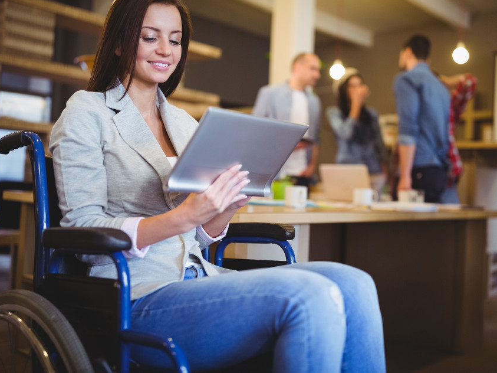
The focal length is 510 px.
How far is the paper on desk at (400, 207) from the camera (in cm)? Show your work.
Opposite edges: (371, 205), (438, 208)
Physical span: about 27.6 cm
Span in the image = sqrt((438 - 371)^2 + (208 - 205)^2) = 67 px
Distance = focal length * physical span / span in the image = 510 * 27.6 / 67 = 210.1 cm
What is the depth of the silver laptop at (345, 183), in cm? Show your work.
Opposite edges: (322, 183), (370, 183)
Physical span: about 24.2 cm
Span in the image = 370 - 322 = 48 px
Distance = focal length * physical span / span in the image = 510 * 24.2 / 48 = 257.1 cm
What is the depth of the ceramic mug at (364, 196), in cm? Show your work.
Opposite edges: (352, 196), (378, 196)
Physical span: about 10.7 cm
Span in the image = 378 - 352 = 26 px
Distance = focal length * physical span / span in the image = 510 * 10.7 / 26 = 209.9 cm
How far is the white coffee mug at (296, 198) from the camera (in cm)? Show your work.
Opposite edges: (296, 185), (296, 208)
Physical span: about 7.7 cm
Span in the image = 208 - 185 = 23 px
Distance = focal length * physical span / span in the image = 510 * 7.7 / 23 = 170.7 cm
